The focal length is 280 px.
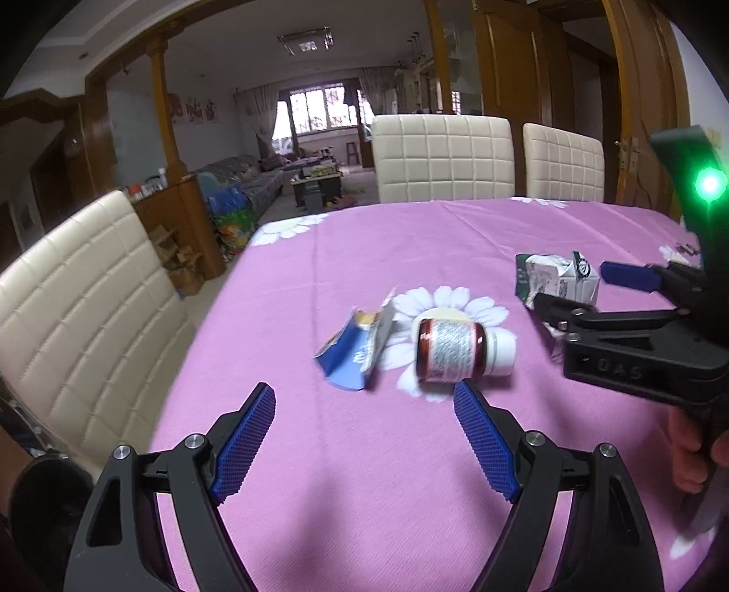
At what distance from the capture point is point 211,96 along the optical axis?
10.097ft

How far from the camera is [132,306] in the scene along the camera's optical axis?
14.55 inches

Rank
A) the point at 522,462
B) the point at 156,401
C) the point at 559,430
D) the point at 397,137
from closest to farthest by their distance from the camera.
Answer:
the point at 522,462 < the point at 559,430 < the point at 156,401 < the point at 397,137

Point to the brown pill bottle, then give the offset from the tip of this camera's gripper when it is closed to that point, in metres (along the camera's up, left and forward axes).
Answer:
(460,349), offset (0.010, -0.061, 0.039)

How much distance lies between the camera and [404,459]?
153 millimetres

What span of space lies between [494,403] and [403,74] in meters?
5.275

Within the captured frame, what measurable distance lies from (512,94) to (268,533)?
227.5 cm

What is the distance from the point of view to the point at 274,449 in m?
0.165

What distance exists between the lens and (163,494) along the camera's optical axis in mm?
130

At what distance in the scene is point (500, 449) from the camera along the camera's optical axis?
0.066 metres

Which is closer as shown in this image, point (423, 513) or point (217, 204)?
point (423, 513)

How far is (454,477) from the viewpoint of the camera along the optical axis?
0.139 m

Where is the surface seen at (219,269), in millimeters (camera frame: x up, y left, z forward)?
(337, 1220, 2115)

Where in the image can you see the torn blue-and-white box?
(358, 353)

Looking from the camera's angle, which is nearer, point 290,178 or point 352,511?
point 352,511

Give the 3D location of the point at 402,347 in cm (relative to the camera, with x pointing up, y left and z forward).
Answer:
(-3.1, -3.1, 23.0)

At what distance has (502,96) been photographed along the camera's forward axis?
1.329m

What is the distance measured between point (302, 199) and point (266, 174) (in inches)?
67.81

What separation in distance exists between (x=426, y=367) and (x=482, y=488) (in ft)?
0.286
